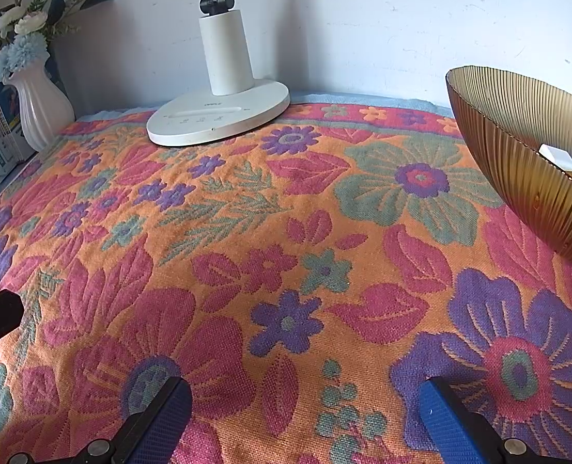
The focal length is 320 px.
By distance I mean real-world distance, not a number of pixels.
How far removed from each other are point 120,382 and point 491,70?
351 mm

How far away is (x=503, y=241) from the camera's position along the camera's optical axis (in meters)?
0.16

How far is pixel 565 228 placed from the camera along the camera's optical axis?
0.10 m

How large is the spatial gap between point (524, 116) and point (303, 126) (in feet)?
0.71

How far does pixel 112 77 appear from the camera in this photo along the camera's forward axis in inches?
17.74

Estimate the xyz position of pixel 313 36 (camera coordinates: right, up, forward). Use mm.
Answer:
(29, 249, 345)

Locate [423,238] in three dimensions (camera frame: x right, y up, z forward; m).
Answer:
(0.076, -0.001, 0.166)

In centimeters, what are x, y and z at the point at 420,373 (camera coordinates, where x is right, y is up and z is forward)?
(5.4, -5.5, 10.9)

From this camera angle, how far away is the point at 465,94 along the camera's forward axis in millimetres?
208

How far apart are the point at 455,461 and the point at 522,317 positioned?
0.300ft

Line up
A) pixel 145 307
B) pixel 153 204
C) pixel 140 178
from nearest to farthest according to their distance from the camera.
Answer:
1. pixel 145 307
2. pixel 153 204
3. pixel 140 178

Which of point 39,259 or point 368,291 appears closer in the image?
point 368,291

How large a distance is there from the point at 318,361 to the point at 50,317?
0.535 ft

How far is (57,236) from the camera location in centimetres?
21.5

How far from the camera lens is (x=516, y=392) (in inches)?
3.70

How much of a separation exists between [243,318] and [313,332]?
0.109ft

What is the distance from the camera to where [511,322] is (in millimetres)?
119

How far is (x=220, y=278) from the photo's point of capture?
159 mm

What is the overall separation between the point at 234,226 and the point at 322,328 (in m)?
0.09

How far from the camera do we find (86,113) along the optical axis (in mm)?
519

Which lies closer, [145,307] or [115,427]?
[115,427]

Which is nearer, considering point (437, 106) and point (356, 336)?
point (356, 336)

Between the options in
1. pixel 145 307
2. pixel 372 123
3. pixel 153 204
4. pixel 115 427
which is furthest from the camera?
pixel 372 123
